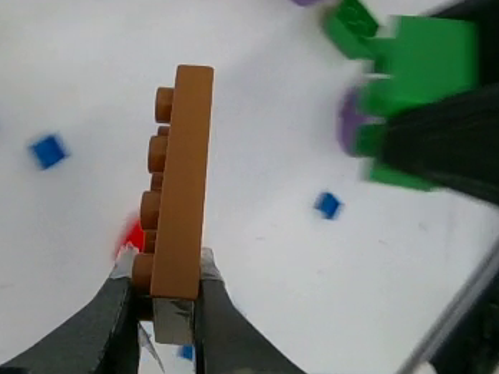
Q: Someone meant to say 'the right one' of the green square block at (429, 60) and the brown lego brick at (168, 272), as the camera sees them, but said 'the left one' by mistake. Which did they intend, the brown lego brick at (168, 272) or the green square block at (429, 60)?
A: the green square block
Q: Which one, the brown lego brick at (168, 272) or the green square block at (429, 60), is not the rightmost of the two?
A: the brown lego brick
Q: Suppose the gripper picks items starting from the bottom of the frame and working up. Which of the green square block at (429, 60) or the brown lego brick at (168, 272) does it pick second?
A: the green square block
